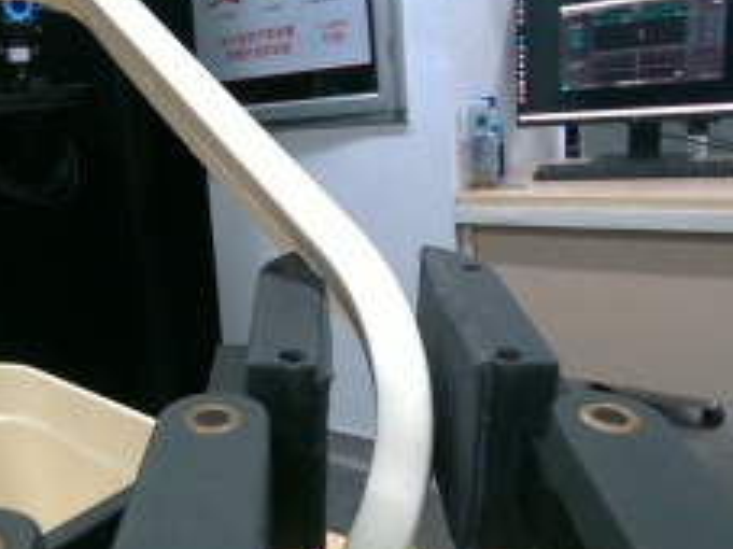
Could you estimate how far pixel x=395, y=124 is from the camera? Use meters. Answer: Around 1.60 m.
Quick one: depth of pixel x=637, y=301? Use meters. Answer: It's about 1.47 m away.
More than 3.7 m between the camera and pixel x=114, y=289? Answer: no
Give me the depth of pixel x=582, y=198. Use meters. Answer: It's about 1.49 m away.
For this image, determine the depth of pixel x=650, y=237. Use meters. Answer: It's roughly 1.41 m from the lens.
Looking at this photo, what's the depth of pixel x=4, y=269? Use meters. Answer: Pixel x=4, y=269 sits about 1.51 m away.
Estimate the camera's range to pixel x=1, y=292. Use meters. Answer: That's 1.51 m.
